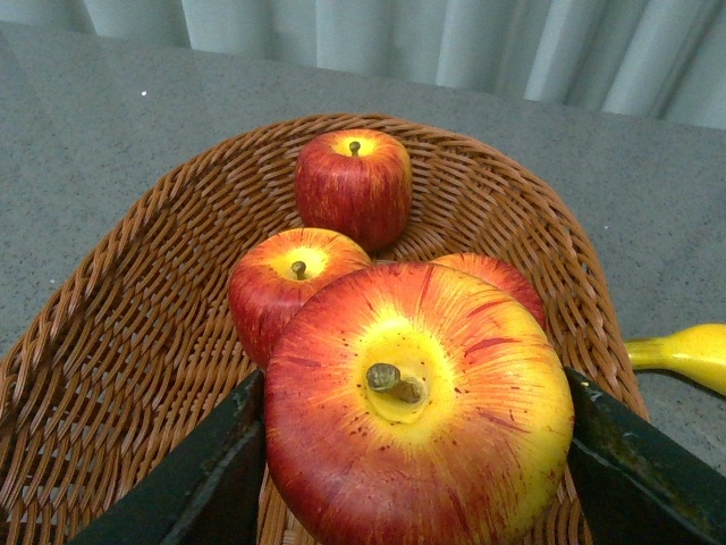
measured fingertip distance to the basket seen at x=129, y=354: 17 cm
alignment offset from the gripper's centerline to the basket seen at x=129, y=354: Left 12 cm; down 7 cm
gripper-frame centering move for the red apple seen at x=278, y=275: Left 5 cm; down 3 cm
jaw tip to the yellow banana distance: 22 cm
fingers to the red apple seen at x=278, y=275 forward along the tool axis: 9 cm
